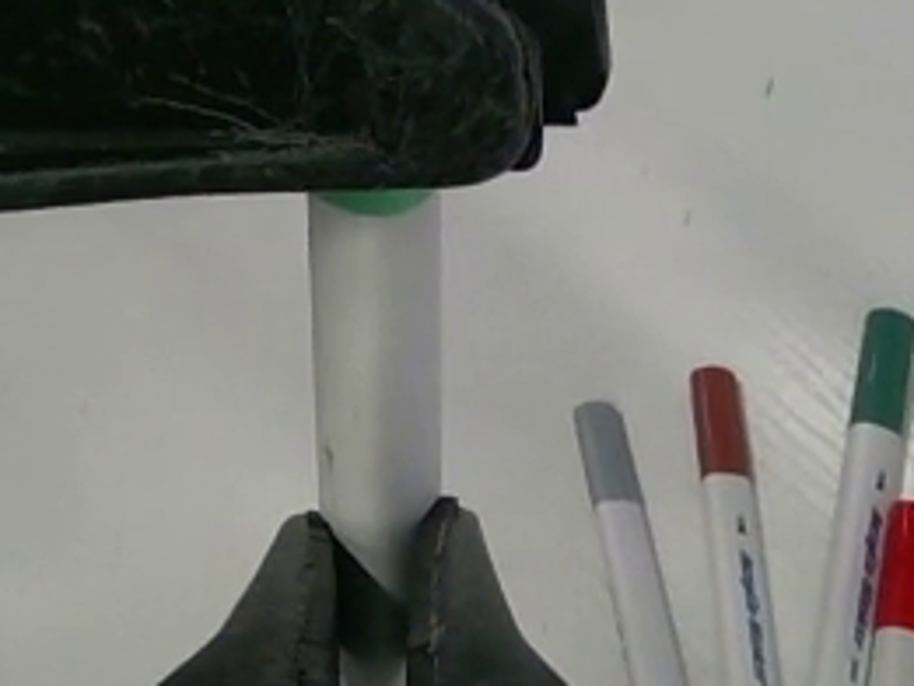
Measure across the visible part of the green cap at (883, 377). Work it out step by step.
Real size ≈ 2.9 cm
Opposite edges: (879, 423), (890, 308)
Size in the image = √((890 - 879)² + (423 - 308)²) = 116 px
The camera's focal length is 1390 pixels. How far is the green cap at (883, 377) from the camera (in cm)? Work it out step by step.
Depth = focal length × real size / size in the image = 1390 × 2.9 / 116 = 34.8 cm
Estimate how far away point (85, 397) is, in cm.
49.6
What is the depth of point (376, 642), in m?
0.109
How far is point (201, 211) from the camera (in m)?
0.498
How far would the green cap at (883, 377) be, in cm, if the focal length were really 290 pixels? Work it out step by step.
Depth = focal length × real size / size in the image = 290 × 2.9 / 116 = 7.2 cm
